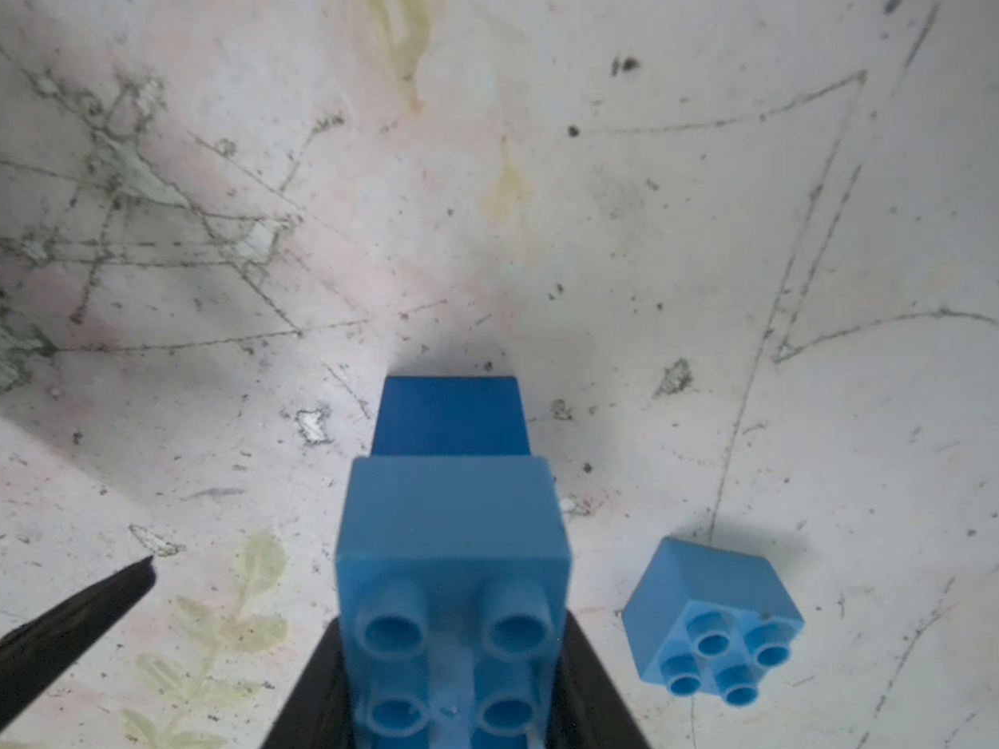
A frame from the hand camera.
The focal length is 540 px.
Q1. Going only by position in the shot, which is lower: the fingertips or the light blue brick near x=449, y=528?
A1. The fingertips

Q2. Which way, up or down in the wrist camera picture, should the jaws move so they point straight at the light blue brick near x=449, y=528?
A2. Up

